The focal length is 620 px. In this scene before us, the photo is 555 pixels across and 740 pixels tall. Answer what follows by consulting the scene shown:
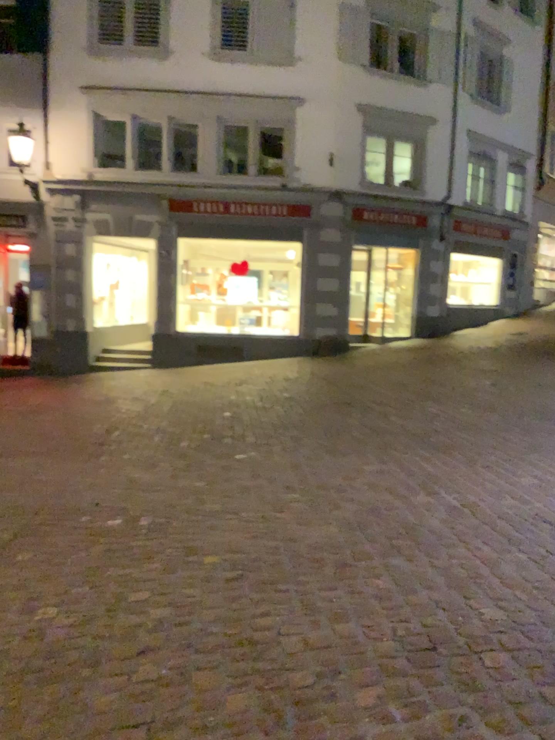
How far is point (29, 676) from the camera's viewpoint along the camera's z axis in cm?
218

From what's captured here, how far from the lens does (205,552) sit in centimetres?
315

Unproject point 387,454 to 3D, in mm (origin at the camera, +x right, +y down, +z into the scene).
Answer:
(845, 700, 4711)

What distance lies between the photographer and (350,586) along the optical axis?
8.62ft

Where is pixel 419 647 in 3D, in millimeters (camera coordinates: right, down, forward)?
(492, 984, 2131)

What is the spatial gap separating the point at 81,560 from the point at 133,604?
655mm

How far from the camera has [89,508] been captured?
13.1 ft

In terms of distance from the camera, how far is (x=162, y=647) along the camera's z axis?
228 centimetres

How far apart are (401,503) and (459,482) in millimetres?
502

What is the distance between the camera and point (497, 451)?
451 cm

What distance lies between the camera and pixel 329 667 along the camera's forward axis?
6.76 feet

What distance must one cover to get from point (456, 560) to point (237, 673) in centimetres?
120

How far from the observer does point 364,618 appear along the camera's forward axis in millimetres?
2352

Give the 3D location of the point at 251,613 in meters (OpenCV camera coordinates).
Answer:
(-0.10, 1.00, 2.47)

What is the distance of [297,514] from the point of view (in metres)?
3.59

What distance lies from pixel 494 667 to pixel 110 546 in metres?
2.09
